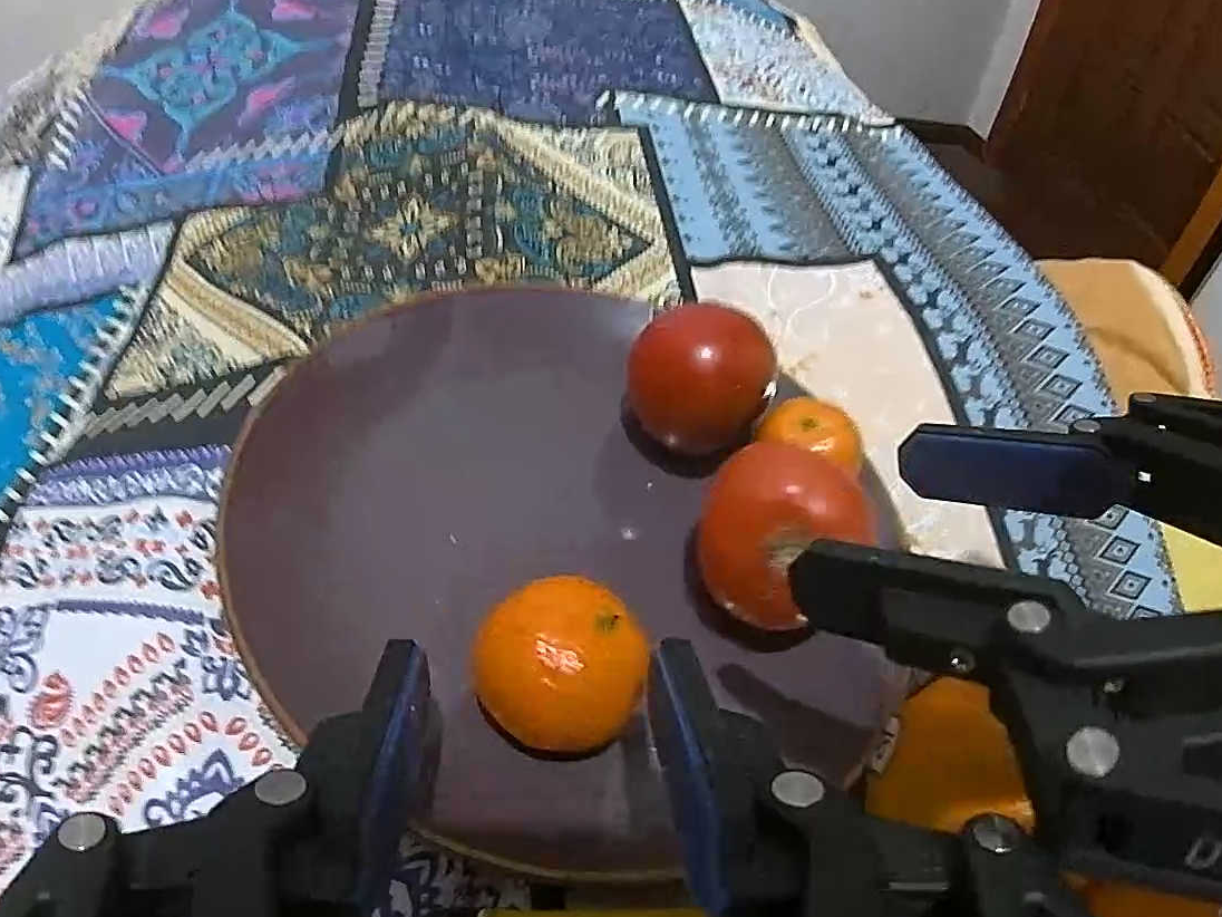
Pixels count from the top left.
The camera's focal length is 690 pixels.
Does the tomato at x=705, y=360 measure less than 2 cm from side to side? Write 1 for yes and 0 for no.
0
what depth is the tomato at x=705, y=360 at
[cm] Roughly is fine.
The tomato at x=705, y=360 is at a depth of 19 cm.
